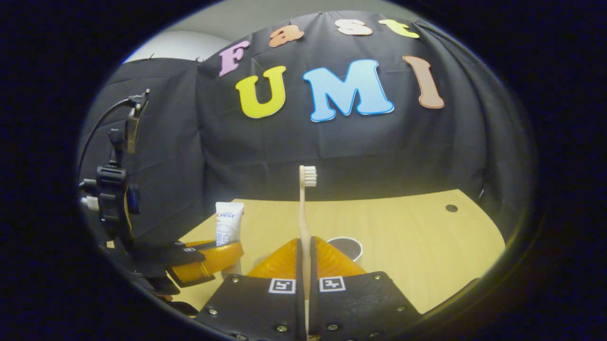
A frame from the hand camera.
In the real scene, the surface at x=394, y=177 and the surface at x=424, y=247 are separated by 38 centimeters, point to point.
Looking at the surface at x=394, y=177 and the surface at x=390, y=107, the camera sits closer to the surface at x=390, y=107.
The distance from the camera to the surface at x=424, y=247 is 23 centimeters.
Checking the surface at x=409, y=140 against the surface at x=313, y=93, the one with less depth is the surface at x=409, y=140.
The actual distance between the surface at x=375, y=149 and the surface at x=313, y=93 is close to 37 centimeters.
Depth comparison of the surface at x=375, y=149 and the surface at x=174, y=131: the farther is the surface at x=174, y=131.
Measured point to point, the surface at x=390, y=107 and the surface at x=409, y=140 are 16 centimeters apart.
